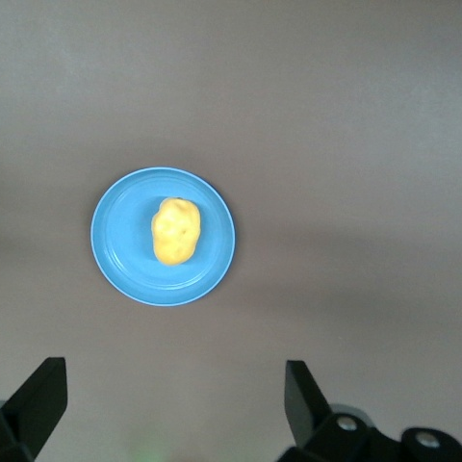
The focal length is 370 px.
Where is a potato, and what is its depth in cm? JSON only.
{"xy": [175, 231], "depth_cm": 47.5}
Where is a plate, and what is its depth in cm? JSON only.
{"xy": [115, 241], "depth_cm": 53.1}
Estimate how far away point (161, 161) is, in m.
0.51
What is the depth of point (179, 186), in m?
0.51
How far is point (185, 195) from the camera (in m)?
0.52
